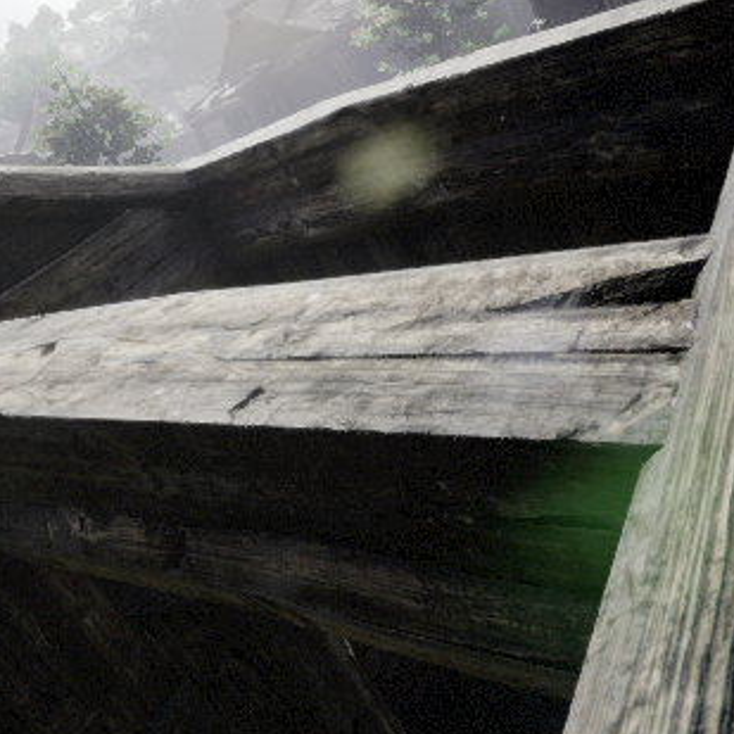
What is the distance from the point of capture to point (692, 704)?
0.80 meters

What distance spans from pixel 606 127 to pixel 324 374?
7.54ft

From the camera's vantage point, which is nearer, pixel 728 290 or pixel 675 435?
pixel 675 435

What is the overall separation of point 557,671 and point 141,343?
1565mm

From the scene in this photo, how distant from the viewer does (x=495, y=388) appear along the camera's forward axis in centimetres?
145

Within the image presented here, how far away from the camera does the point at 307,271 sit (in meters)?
5.46

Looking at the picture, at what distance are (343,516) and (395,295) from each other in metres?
0.57

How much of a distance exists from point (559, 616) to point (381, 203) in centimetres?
321

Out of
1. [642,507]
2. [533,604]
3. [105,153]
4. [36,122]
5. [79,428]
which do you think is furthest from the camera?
[36,122]

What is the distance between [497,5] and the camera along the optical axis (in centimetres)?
3597

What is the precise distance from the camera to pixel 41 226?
478 cm

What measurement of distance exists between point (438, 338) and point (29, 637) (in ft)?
13.3

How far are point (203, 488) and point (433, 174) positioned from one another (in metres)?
2.51

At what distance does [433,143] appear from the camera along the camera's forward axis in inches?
158

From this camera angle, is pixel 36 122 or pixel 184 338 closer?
pixel 184 338

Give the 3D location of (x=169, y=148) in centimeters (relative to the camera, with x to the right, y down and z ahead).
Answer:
(-1177, -1336, 4588)

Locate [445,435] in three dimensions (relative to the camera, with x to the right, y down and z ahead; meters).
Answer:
(0.15, 0.12, 1.41)

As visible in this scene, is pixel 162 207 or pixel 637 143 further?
pixel 162 207

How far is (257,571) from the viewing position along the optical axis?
218cm

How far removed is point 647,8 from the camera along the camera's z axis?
10.2ft

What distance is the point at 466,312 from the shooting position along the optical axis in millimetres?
1726

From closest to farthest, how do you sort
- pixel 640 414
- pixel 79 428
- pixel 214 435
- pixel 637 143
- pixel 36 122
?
pixel 640 414 → pixel 214 435 → pixel 79 428 → pixel 637 143 → pixel 36 122

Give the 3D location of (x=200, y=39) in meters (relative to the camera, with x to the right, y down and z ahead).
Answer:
(-13.10, -26.07, 58.58)
